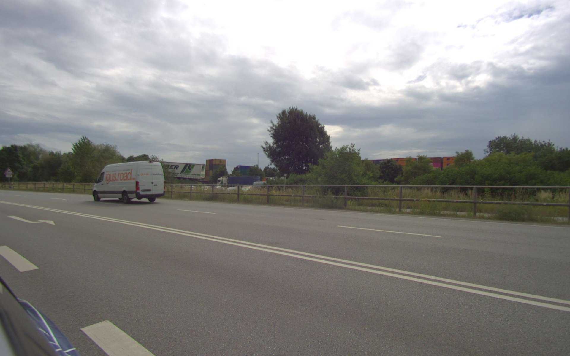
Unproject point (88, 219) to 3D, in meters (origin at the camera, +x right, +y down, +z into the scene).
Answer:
(-7.58, 1.64, 11.65)

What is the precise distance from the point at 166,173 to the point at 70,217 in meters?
6.25

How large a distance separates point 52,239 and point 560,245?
1175 centimetres

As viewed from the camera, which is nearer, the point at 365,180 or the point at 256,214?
the point at 256,214

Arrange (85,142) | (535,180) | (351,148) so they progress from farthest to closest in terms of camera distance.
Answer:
(85,142) → (351,148) → (535,180)

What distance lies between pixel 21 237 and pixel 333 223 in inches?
353

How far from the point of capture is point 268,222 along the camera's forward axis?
10192mm

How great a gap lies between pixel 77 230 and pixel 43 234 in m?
0.83

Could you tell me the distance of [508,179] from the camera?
55.0 ft

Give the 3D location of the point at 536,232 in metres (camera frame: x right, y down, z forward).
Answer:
(6.74, 1.43, 7.82)

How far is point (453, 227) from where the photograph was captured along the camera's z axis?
854cm

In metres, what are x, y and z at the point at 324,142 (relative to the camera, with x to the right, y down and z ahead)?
(6.56, -5.03, 44.04)

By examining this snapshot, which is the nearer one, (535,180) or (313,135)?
(535,180)

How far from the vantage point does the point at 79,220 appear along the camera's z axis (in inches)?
453

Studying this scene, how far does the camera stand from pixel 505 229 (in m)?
8.33

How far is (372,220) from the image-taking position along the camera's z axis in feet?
34.8

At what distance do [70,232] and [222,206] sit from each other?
8541mm

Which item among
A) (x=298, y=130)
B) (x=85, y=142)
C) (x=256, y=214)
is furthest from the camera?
(x=85, y=142)

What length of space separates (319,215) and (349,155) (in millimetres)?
9203

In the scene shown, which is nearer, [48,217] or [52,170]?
[48,217]

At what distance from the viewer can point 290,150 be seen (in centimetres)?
4317

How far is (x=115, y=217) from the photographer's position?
12.3 meters

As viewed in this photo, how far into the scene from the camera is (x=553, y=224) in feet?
29.4
